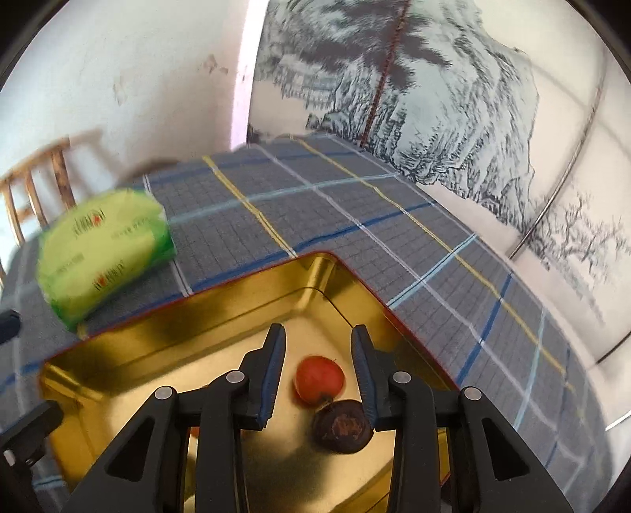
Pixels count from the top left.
Input: Tell me the distance between the camera and the surface at (487, 161). A rough figure will do.
Output: 0.42 m
Input: What's the camera depth reading for the tin at pixel (221, 312)? A rough figure will do.
Output: 0.16 m
Input: What depth does the camera see the surface at (510, 290) at? A rough figure will do.
Output: 0.30 m
Input: distance between the tin at pixel (221, 312) and the surface at (270, 248)? A rough figure will do.
Output: 0.10 m
Input: Is the surface at (309, 445) nearer the camera than the surface at (420, 136), or is it the reverse?
Output: The surface at (309, 445)
Input: Nearer to camera: the surface at (251, 118), or the surface at (501, 185)?
Output: The surface at (501, 185)
Input: please estimate depth for the surface at (270, 248)
A rough figure will do.
Output: 0.24 m
